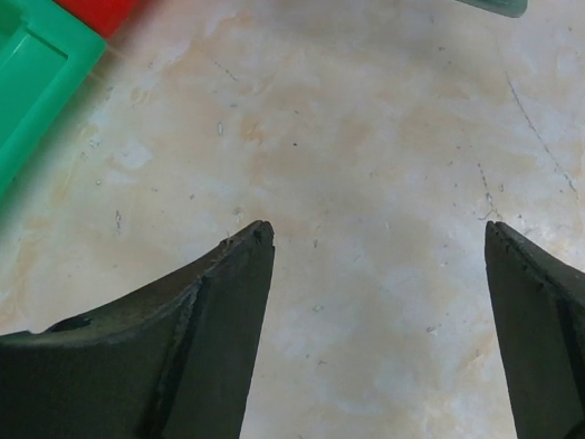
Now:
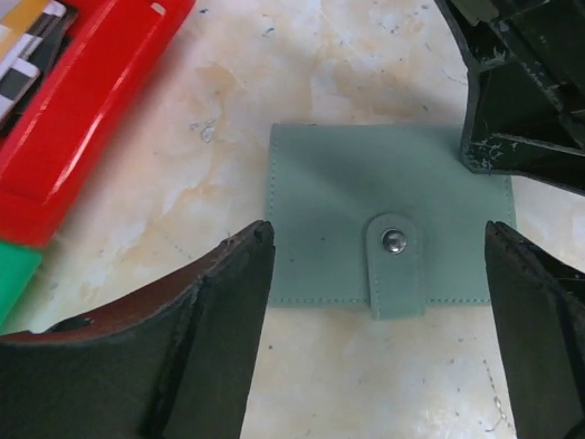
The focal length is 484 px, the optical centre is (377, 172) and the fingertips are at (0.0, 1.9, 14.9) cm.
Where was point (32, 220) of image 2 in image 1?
[104, 6]
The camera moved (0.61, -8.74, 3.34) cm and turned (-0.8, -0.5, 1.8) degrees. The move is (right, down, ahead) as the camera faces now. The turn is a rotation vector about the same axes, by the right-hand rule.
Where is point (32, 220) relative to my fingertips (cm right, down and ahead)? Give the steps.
Match in image 1: (104, 6)
Lens distortion: small
Corrected for the turn = (104, 6) rotated by (0.8, 0.5, -1.8) degrees = (103, 8)
Disparity in y = 8 - 220 = -212 px
Pixels from centre = 8 - 172 = -164 px
Depth = (focal length * move down - pixels from centre * move ahead) / disparity = (484 * (-8.74) - (-164) * 3.34) / (-212) = (-4230.16 - (-547.76)) / (-212) = -3682.4 / (-212) = 17.4 cm
Right of the camera ≈ -12.6 cm
Down from the camera ≈ 1.8 cm
From the fingertips = (right, down, depth) - fingertips = (-12.6, 1.8, 17.4) - (0.0, 1.9, 14.9) = (-12.6, -0.1, 2.5) cm
Is that point where the fingertips would close? no
